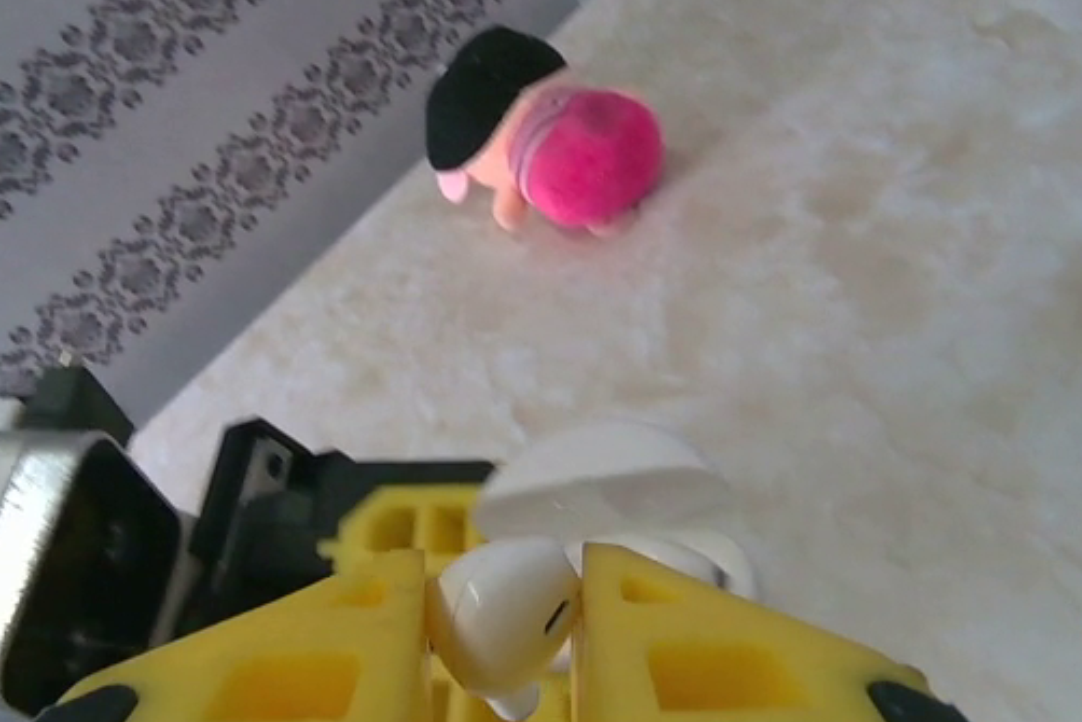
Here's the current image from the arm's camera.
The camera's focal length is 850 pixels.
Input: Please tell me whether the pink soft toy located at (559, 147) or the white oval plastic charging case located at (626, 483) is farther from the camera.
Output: the pink soft toy
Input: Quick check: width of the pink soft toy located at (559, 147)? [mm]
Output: 98 millimeters
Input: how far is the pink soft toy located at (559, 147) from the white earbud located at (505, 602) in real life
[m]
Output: 0.435 meters
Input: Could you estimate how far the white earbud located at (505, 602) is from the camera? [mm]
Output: 82 millimeters
